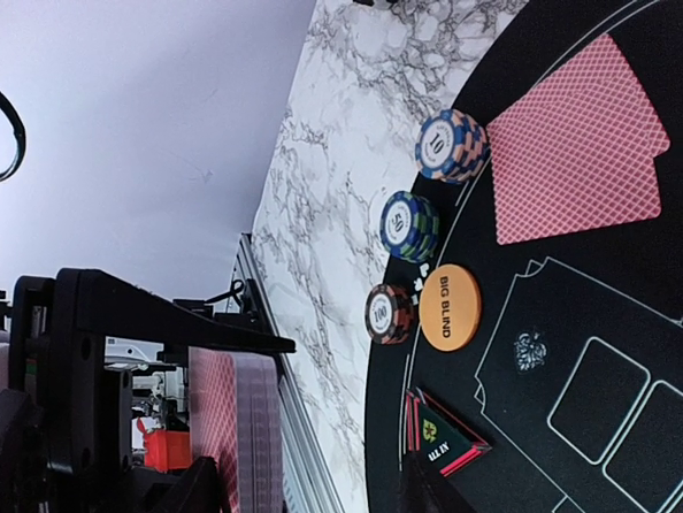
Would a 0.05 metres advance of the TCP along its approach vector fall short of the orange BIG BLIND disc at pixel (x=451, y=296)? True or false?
True
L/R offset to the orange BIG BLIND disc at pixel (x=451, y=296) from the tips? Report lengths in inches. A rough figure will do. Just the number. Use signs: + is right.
+3
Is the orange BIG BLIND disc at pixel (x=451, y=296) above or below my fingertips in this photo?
Above
